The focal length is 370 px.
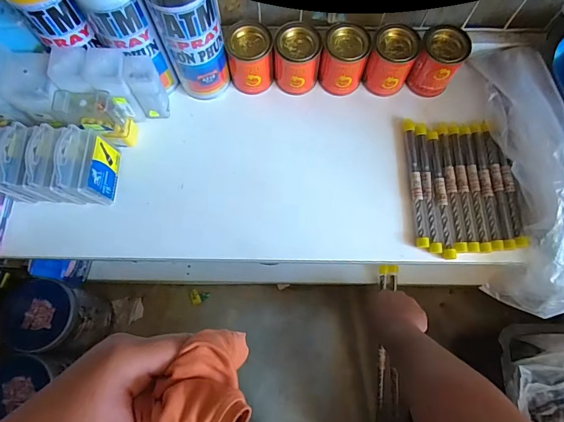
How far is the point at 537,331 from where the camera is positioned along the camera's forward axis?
55.3 centimetres

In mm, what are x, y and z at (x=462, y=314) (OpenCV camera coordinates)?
(369, 211, 758)

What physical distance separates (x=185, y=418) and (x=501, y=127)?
450 millimetres

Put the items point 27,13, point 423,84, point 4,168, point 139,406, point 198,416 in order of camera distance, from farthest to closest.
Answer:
point 423,84, point 4,168, point 27,13, point 139,406, point 198,416

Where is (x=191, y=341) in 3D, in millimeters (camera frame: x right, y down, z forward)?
(-56, 80, 228)

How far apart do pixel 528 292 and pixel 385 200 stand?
0.190m

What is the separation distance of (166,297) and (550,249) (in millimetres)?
656

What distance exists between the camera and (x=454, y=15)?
1.584ft

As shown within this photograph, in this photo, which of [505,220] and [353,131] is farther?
[353,131]

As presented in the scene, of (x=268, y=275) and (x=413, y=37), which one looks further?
(x=268, y=275)

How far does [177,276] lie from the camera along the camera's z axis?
0.727 m

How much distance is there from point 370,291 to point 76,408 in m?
0.614

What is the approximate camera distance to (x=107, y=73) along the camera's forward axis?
39.9cm

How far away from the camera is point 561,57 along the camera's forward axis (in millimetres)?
441

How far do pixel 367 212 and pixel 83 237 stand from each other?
0.351 metres

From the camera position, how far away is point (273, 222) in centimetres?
50.2

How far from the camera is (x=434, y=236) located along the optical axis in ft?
1.399

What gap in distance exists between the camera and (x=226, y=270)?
0.739m

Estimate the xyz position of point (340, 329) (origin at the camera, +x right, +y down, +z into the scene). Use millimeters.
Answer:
(117, 236, 742)

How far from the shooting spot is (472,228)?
1.408 feet

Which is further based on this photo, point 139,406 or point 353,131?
point 353,131

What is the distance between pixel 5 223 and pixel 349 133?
432mm

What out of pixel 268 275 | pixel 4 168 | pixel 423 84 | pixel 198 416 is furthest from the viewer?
pixel 268 275
